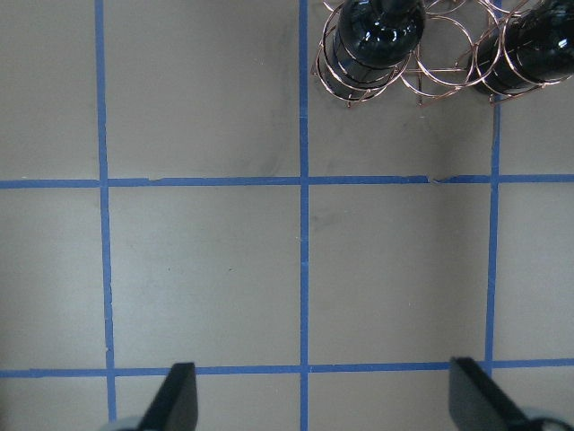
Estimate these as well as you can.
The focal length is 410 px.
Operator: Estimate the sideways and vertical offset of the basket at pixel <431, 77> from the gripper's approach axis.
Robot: Right 0.147 metres, up 0.184 metres.
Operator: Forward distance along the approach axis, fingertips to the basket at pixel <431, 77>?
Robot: About 0.322 metres.
